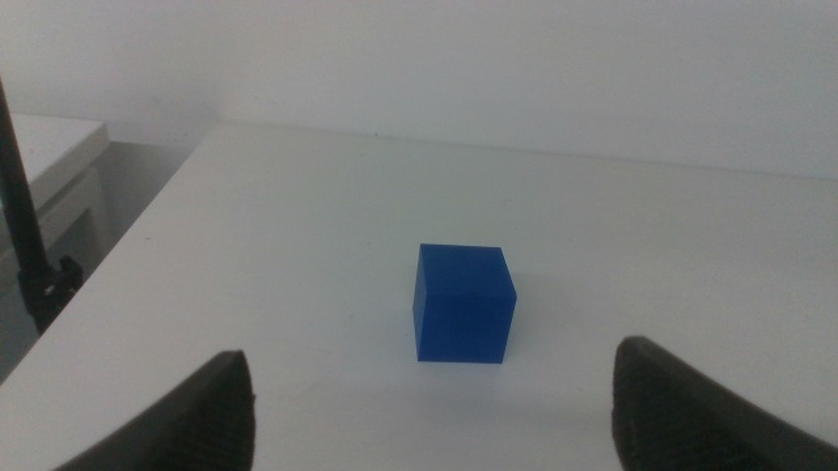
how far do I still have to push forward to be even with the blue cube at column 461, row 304 0.182 m.
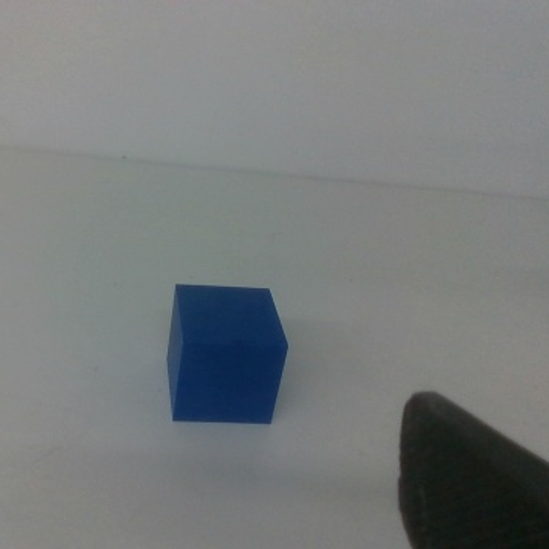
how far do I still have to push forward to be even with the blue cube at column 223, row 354 0.182 m.
